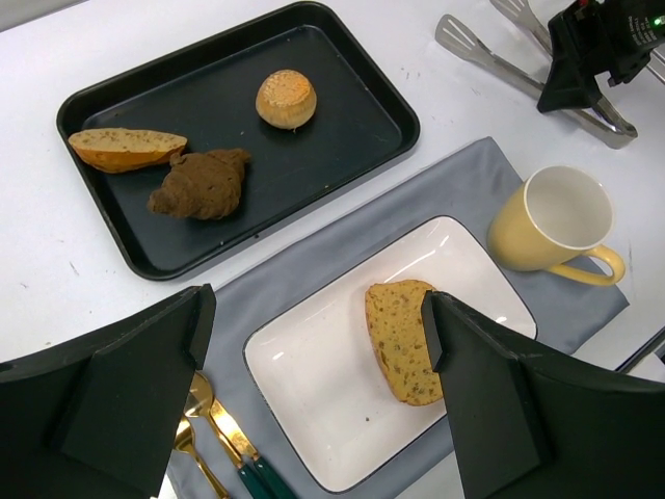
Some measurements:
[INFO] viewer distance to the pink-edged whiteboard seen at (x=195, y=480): can't see any pink-edged whiteboard
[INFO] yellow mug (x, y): (x=561, y=224)
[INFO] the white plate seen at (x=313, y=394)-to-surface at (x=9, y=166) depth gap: 5.7 centimetres
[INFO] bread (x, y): (x=403, y=340)
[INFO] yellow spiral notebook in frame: no
